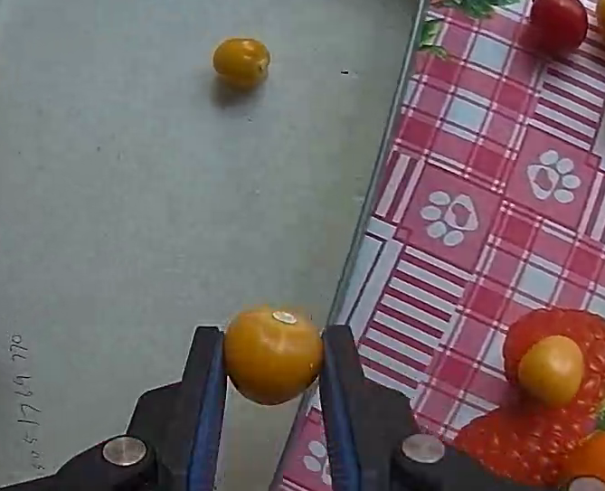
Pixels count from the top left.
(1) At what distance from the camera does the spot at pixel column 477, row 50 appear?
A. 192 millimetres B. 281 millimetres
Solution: A
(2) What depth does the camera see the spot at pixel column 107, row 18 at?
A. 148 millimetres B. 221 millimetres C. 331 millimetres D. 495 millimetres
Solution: B
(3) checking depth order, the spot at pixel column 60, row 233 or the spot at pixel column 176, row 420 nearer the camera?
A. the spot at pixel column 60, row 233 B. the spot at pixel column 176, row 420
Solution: B
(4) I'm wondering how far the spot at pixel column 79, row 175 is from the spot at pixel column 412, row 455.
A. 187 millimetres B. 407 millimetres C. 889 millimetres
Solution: A
